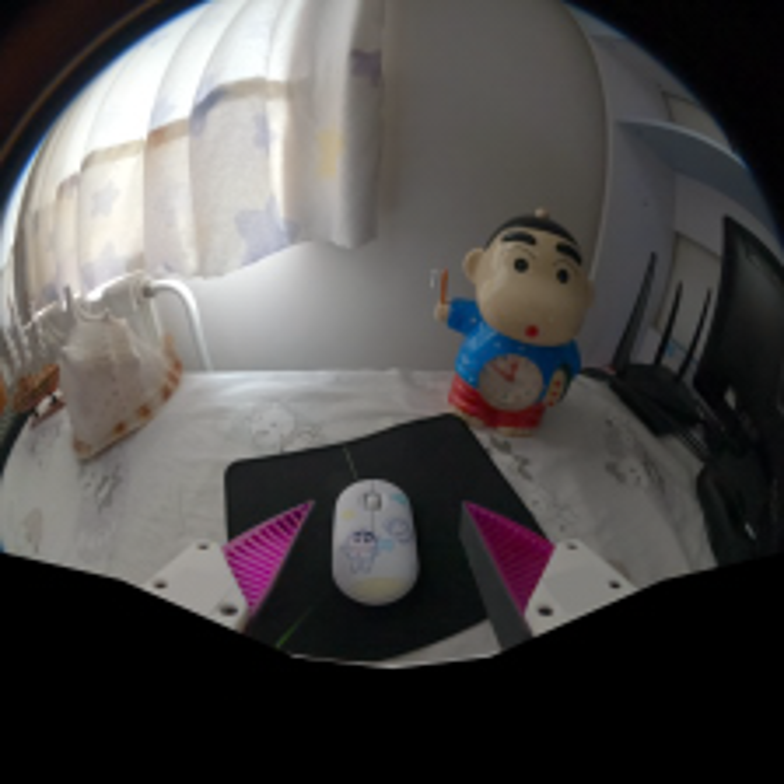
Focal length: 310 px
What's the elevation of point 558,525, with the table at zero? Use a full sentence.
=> Point 558,525 is 0.0 inches above the table.
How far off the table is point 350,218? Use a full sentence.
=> Measured up from the table, point 350,218 is at 6.8 inches.
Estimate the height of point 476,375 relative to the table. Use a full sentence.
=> Measured up from the table, point 476,375 is at 2.4 inches.
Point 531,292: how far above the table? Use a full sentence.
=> Point 531,292 is 6.4 inches above the table.
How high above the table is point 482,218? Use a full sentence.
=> Relative to the table, the height of point 482,218 is 7.4 inches.
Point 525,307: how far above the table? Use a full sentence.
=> Relative to the table, the height of point 525,307 is 5.9 inches.
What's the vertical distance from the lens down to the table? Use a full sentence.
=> The lens's height over the table is 8.9 inches.
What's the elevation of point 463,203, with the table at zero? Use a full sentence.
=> Point 463,203 is 8.3 inches above the table.
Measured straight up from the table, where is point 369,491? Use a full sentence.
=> Point 369,491 is 0.9 inches above the table.
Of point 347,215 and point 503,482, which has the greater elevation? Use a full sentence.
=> The one that's higher is point 347,215.
